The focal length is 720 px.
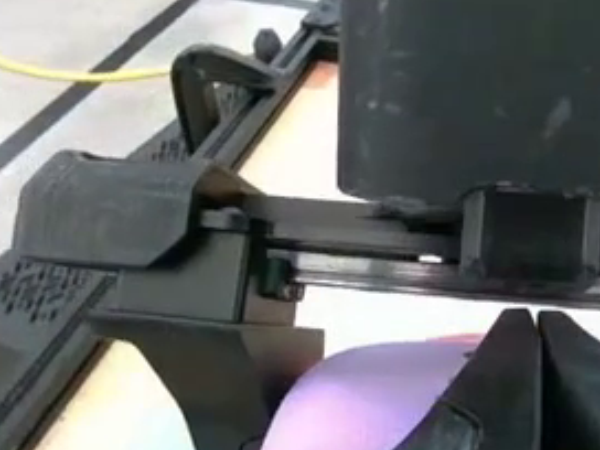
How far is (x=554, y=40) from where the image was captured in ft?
0.264

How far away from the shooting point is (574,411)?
2.97 inches

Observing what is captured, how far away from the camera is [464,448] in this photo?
6.4cm

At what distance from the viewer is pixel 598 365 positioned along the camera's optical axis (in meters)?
0.080

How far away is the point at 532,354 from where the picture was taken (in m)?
0.086

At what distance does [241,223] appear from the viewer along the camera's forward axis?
0.119 metres

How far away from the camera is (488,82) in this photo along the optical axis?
0.275 ft

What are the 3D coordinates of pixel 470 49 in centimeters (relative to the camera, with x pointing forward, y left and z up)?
(8.3, -2.0, 2.1)

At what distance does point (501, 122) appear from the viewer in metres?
0.084

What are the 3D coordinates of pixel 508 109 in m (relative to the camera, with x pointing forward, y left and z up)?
(0.084, -0.025, 0.014)

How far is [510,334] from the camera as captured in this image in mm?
94
